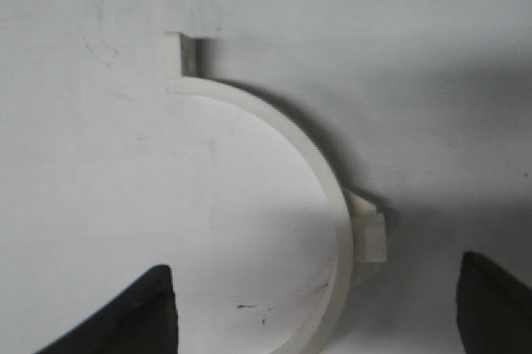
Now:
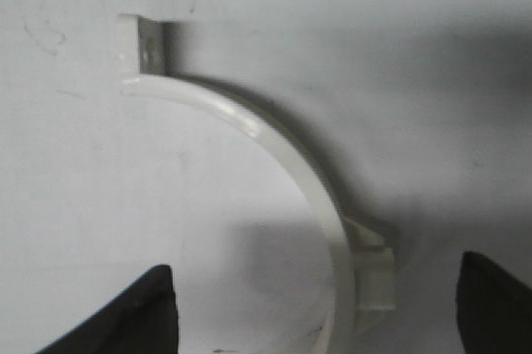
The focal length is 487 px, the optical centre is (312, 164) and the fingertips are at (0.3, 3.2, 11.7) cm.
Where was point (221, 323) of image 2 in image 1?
[244, 283]
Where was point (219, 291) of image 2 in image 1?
[242, 256]
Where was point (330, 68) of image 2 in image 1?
[330, 72]
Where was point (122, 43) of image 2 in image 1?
[168, 53]
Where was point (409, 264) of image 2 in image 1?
[398, 229]
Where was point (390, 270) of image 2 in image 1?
[382, 230]
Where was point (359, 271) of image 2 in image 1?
[356, 232]
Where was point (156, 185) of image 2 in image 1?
[190, 169]
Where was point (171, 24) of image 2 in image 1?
[202, 40]
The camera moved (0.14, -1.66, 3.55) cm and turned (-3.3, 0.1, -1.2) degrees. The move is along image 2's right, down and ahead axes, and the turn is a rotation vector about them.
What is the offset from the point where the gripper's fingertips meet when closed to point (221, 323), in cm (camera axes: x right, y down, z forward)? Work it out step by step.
In image 1: (244, 283)
Lens distortion: small
With the camera's turn undone = (244, 283) rotated by (3.3, -0.1, 1.2) degrees = (242, 252)
Disparity in y = 252 − 323 = -71 px
Pixels from centre = 252 − 164 = 88 px
Depth = (focal length × move down − pixels from centre × move ahead) ÷ disparity = (487 × (-1.66) − 88 × 3.55) ÷ (-71) = (-808.42 − 312.4) ÷ (-71) = -1120.82 ÷ (-71) = 15.8 cm
Right of the camera = (x − centre x) × depth ÷ focal length = (221 − 312) × 15.8 ÷ 487 = -3.0 cm
Down from the camera = (y − centre y) × depth ÷ focal length = (323 − 164) × 15.8 ÷ 487 = 5.2 cm
From the fingertips = (right, down, depth) − fingertips = (-3.0, 5.2, 15.8) − (0.3, 3.2, 11.7) = (-3.3, 2.0, 4.1) cm
If I closed now, would that point be between the fingertips? no
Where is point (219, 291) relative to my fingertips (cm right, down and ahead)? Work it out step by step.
In image 1: (242, 256)
Lens distortion: small
With the camera's turn undone = (242, 256) rotated by (3.3, -0.1, 1.2) degrees = (240, 226)
Disparity in y = 226 − 291 = -65 px
Pixels from centre = 226 − 164 = 62 px
Depth = (focal length × move down − pixels from centre × move ahead) ÷ disparity = (487 × (-1.66) − 62 × 3.55) ÷ (-65) = (-808.42 − 220.1) ÷ (-65) = -1028.52 ÷ (-65) = 15.8 cm
Right of the camera = (x − centre x) × depth ÷ focal length = (219 − 312) × 15.8 ÷ 487 = -3.0 cm
Down from the camera = (y − centre y) × depth ÷ focal length = (291 − 164) × 15.8 ÷ 487 = 4.1 cm
From the fingertips = (right, down, depth) − fingertips = (-3.0, 4.1, 15.8) − (0.3, 3.2, 11.7) = (-3.3, 0.9, 4.1) cm
If I closed now, would that point be between the fingertips? no
